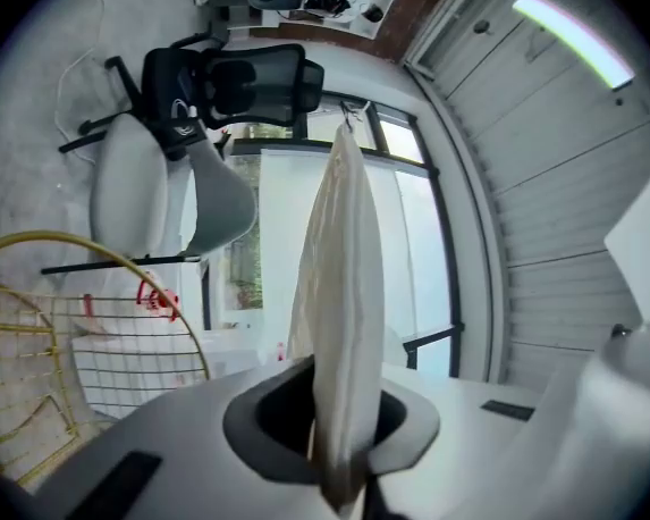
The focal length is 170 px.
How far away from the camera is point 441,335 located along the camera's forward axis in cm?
131.1

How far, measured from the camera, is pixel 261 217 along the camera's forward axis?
3.853ft

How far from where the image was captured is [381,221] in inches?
55.76

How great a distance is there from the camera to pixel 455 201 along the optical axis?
1.46 metres

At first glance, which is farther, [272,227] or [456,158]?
[456,158]

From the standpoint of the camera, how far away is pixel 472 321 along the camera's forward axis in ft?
4.01

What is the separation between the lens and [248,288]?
1078 millimetres

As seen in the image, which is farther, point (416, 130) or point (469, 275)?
point (416, 130)

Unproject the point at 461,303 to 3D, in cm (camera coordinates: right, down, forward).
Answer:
(131.5, 40.7, 136.8)

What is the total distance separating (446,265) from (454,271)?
4.15 inches

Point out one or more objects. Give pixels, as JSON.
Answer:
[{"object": "cushion", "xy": [339, 275]}]

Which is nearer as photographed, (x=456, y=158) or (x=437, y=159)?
(x=456, y=158)

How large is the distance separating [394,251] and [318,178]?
878 mm

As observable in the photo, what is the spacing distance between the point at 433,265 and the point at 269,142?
6.064ft

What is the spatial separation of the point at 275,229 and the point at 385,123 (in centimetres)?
194.4

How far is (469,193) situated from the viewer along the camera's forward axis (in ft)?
4.36

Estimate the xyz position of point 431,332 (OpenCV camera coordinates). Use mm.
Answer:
(955, 634, 1309)

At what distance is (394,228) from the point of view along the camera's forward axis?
1438mm
